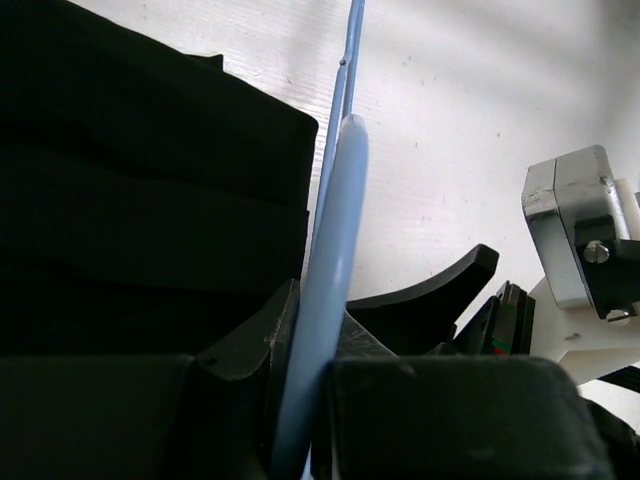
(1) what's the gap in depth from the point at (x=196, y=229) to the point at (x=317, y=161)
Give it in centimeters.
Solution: ~5.8 cm
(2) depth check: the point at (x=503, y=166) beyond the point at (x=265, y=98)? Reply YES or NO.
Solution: YES
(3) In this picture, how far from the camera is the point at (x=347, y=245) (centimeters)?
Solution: ~7.7 cm
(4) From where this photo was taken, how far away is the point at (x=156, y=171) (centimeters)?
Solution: ~17.0 cm
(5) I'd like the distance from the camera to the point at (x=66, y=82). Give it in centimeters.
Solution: ~15.3 cm
